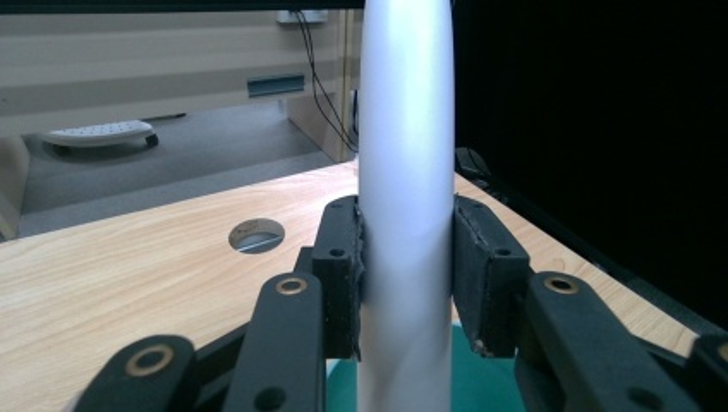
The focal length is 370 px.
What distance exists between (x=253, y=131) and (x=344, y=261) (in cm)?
189.8

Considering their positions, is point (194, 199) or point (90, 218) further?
point (90, 218)

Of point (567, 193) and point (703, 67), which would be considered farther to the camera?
point (567, 193)

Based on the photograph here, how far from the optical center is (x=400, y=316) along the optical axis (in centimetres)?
8.6

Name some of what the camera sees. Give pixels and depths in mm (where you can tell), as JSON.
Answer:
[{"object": "mug", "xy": [479, 390]}, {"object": "toothbrush", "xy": [407, 172], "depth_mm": 84}]

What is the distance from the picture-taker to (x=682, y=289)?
67.4 cm

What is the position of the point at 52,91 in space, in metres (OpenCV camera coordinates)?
(-0.870, -0.319, 1.030)

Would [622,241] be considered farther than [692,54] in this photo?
Yes

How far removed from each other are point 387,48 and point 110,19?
1248mm

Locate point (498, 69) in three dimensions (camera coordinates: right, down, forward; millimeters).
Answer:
(347, -354, 959)

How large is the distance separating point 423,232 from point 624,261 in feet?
2.826

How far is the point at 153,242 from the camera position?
320 millimetres

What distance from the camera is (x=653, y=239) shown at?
27.56 inches

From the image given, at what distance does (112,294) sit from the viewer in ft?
0.896

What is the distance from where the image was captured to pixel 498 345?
0.076 m

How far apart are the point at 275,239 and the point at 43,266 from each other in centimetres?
17.9

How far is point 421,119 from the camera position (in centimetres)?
8.4

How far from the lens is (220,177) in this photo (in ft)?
4.855
